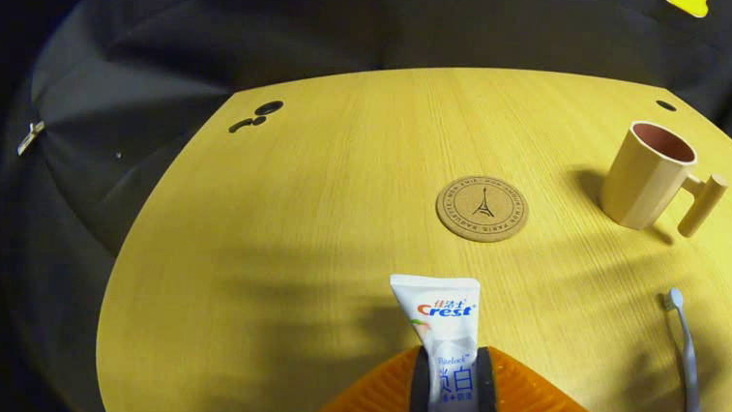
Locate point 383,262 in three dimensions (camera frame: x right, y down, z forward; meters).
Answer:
(0.014, 0.055, 0.261)

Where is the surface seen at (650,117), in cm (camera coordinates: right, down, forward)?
(53.7, -21.8, 39.4)

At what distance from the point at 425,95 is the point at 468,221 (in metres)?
0.312

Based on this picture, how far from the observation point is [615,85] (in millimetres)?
503

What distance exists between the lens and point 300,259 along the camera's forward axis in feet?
0.908

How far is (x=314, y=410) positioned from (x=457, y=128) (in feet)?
1.316

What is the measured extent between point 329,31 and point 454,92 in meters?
0.280

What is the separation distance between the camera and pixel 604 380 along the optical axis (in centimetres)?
14.1

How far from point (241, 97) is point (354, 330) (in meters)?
0.598

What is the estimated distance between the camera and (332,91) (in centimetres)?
54.2

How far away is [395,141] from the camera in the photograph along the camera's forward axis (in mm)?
394

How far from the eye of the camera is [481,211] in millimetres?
284

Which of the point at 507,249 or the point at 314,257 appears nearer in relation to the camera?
the point at 507,249

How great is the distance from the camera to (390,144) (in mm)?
390

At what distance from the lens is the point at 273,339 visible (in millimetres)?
222

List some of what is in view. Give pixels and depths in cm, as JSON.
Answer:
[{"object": "cup", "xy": [649, 173], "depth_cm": 18.7}, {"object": "coaster", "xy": [482, 208], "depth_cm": 28.6}, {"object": "toothpaste tube", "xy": [449, 344], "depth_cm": 11.6}, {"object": "toothbrush", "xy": [687, 364], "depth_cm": 11.2}]

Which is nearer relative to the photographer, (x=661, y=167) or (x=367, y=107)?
(x=661, y=167)

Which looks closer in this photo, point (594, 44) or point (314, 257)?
point (314, 257)
